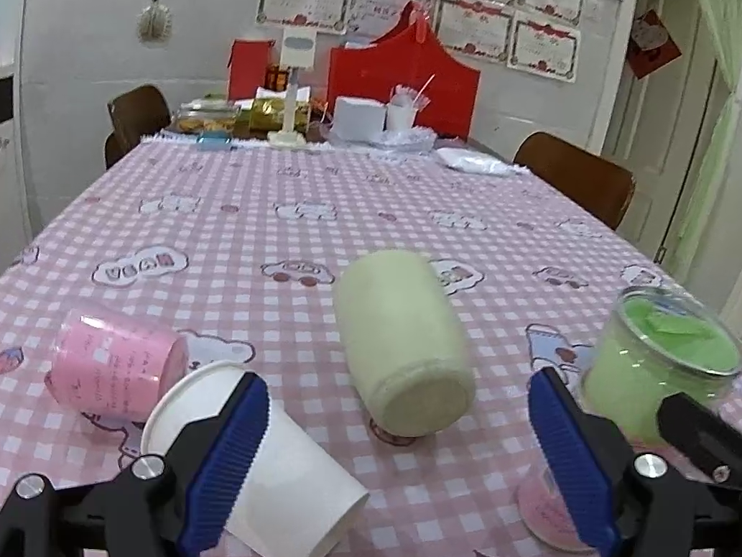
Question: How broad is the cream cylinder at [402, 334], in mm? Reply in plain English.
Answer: roughly 71 millimeters

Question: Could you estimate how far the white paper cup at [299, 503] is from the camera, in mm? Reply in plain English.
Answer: About 150 millimeters from the camera.

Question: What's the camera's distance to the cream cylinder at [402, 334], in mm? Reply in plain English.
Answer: Maybe 243 millimeters.

